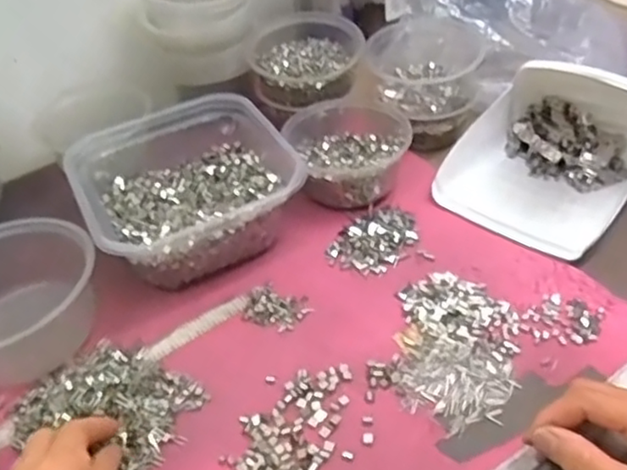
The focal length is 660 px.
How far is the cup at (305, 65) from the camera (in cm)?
68.9
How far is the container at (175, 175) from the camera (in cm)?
58.0
